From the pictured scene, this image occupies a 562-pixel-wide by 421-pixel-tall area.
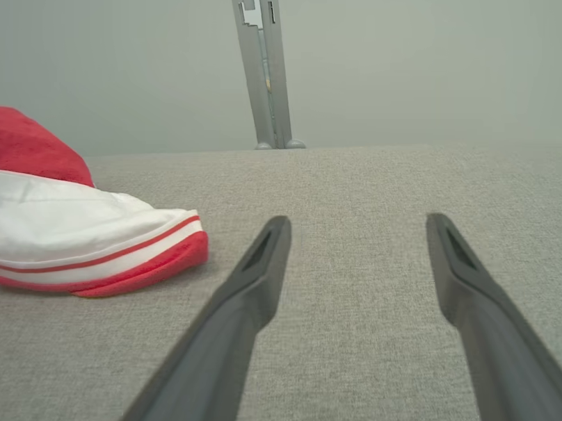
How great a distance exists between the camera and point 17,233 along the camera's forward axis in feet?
0.799

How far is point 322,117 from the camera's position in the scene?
0.717 meters

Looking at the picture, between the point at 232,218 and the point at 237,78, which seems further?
the point at 237,78

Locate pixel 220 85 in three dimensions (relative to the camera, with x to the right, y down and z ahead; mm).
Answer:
(-117, -246, 695)

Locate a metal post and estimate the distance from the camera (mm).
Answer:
(252, 45), 646 mm

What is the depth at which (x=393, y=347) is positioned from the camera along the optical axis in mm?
188

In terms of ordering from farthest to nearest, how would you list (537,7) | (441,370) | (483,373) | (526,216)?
(537,7) → (526,216) → (441,370) → (483,373)

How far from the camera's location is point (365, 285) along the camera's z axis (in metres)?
0.223

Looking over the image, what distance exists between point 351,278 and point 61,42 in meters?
0.722

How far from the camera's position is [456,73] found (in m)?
0.629

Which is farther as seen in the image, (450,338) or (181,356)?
(450,338)

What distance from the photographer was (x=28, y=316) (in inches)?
9.53

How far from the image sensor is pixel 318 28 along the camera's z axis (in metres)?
0.618

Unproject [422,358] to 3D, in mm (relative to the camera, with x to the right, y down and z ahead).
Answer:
(77, 82, 180)

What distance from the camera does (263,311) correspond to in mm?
86

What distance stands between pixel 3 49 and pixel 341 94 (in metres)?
0.631

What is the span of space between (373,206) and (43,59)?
71.5 cm

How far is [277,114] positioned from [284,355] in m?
0.600
